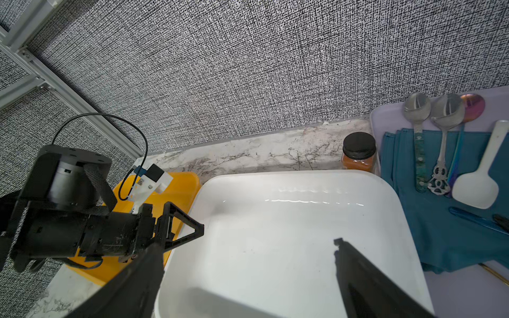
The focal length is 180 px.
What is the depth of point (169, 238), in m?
0.252
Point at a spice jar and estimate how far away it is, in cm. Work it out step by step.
Location: (359, 146)
Endpoints: (356, 169), (361, 132)
Size in the image = √((361 − 356)² + (169 − 132)²) = 37 px
True size ≈ 5.5 cm
Depth = focal length × true size ÷ size in the image = 180 × 5.5 ÷ 37 = 26.8 cm
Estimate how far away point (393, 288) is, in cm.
6.4
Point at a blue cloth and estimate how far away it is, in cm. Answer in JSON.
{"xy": [455, 244], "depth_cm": 22.0}
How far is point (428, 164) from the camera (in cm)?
30.5
